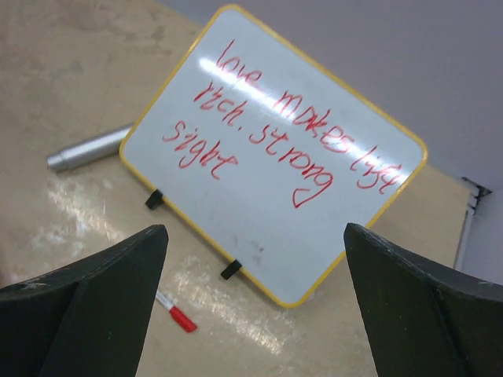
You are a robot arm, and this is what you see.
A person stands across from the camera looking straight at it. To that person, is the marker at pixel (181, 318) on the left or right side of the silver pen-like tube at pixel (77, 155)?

left

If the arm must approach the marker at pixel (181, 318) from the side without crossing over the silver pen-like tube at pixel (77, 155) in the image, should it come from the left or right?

right

